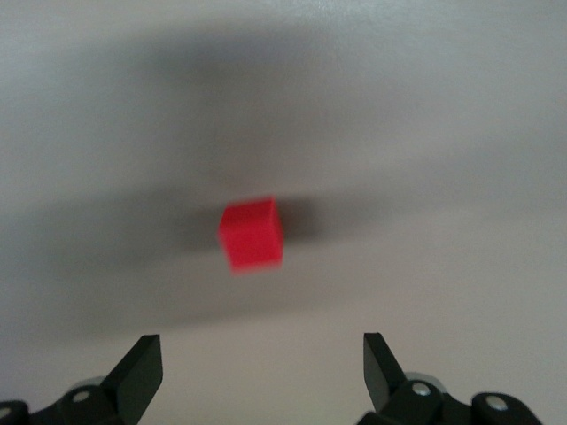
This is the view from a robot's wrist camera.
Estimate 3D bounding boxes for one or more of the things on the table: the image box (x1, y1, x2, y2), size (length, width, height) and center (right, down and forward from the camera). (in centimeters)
red cube: [218, 197, 284, 272]; [3.7, 3.6, 2.8]; [-2.0, 1.4, 23.3] cm

